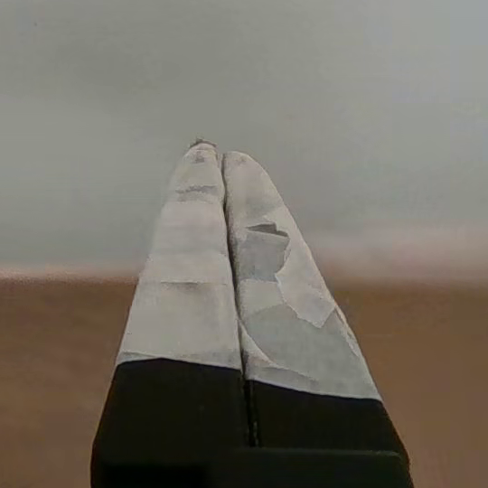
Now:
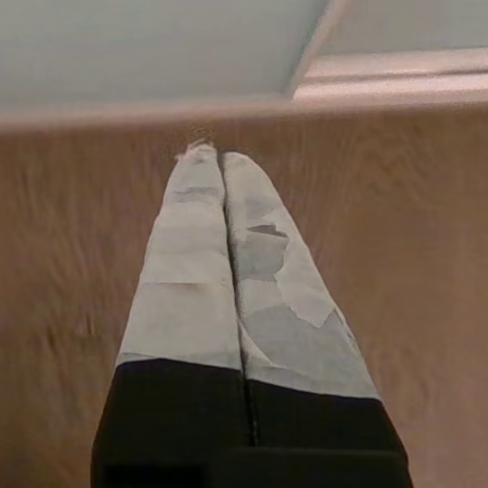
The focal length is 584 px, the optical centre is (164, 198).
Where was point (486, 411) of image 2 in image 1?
out of view
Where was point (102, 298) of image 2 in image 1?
out of view
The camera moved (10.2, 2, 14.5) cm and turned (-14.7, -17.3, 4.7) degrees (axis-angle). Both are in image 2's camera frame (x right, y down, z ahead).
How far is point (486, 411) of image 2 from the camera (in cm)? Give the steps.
In image 1: out of view, so can't triangulate
Estimated depth ≈ 76.7 cm
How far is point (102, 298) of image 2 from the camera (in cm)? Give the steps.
In image 1: out of view, so can't triangulate
Estimated depth ≈ 81.8 cm
